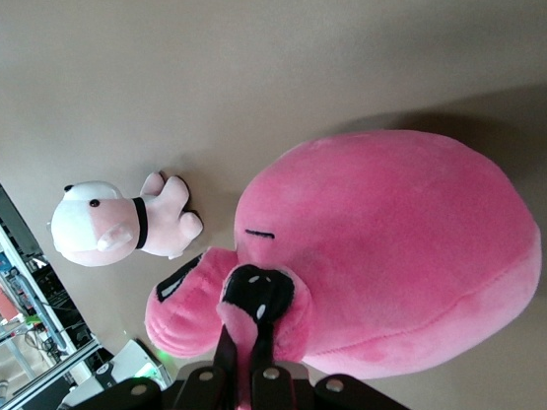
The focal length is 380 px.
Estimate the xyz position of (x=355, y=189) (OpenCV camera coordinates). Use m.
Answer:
(0.040, -0.007, 0.187)

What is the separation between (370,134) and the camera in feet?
0.743

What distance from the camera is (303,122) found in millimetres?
355

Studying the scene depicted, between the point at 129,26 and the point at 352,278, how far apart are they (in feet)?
1.440

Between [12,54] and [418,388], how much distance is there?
3.057 feet

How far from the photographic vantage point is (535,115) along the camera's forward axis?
23.2 cm

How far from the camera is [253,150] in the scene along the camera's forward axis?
41.8cm

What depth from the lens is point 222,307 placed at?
0.145 m

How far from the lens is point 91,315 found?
60.64 inches

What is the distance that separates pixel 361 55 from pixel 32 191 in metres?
1.259

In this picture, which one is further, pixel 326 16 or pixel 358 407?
pixel 326 16

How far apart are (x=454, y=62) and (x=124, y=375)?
114.5 centimetres

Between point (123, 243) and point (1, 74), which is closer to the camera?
point (123, 243)

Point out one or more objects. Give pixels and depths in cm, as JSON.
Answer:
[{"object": "small plush", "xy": [118, 225], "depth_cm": 47.0}]

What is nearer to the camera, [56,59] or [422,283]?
[422,283]

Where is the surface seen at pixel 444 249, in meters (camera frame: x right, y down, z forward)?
(0.078, 0.021, 0.174)

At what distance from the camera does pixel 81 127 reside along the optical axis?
70.5cm

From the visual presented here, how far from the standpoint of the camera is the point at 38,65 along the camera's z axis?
704 mm
